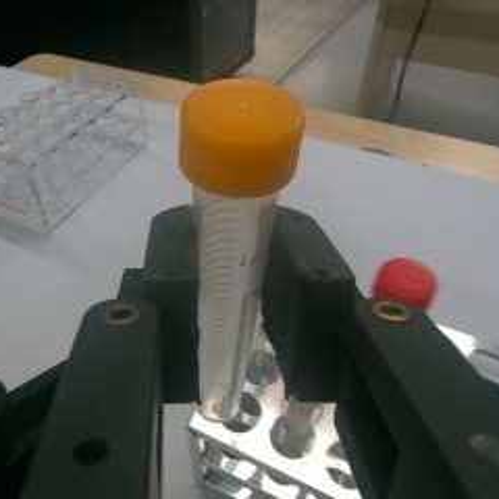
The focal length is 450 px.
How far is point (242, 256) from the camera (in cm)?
8.6
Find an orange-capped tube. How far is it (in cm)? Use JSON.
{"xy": [242, 129], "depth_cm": 6.9}
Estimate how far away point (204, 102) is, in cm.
7.2
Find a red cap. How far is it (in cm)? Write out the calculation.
Position in the image: (404, 279)
Edge pixels: (379, 274), (435, 288)
Size in the image = √((435 − 379)² + (288 − 274)²) = 58 px
True size ≈ 1.9 cm
Distance = focal length × true size ÷ size in the image = 450 × 1.9 ÷ 58 = 14.7 cm
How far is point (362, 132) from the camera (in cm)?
52.5
